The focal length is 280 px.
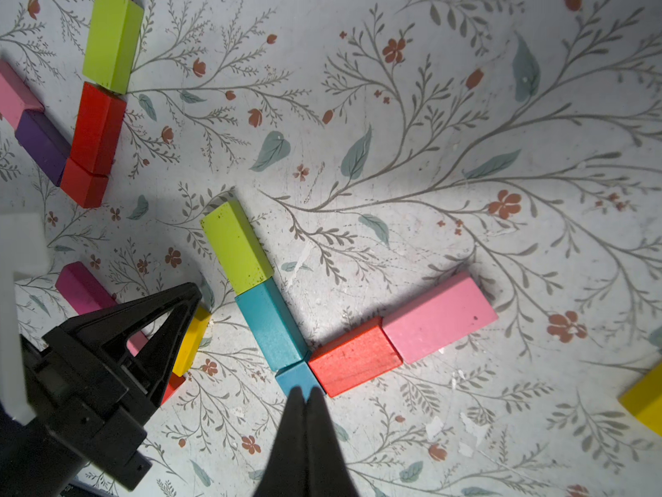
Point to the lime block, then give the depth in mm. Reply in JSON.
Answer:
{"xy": [236, 247], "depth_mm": 196}

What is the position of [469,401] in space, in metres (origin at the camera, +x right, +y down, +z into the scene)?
(0.091, 0.095, 0.196)

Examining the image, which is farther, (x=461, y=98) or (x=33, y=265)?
(x=461, y=98)

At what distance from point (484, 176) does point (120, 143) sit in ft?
0.901

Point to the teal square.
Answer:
[297,380]

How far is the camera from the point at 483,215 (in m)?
0.174

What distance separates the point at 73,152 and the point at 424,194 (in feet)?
0.911

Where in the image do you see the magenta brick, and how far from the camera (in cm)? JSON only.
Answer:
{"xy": [82, 288], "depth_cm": 23.9}

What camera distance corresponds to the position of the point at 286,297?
21.2 centimetres

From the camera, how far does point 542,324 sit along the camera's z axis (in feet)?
0.585

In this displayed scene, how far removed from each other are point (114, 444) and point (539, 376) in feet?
0.777

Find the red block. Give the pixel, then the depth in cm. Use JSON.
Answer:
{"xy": [354, 356], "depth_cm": 19.3}

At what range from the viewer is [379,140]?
17.8 cm

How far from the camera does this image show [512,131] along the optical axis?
16.3 cm

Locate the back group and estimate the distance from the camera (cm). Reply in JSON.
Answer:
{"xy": [95, 129], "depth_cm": 20.4}

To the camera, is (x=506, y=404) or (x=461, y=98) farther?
(x=506, y=404)

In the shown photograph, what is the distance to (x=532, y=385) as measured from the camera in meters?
0.186

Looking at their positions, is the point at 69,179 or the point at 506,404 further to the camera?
the point at 69,179

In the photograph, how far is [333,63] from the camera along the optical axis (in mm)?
175

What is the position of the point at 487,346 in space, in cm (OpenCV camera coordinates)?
(9.9, 5.8, 18.8)

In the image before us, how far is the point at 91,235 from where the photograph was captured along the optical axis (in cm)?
24.4

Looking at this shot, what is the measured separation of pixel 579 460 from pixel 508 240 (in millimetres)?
136
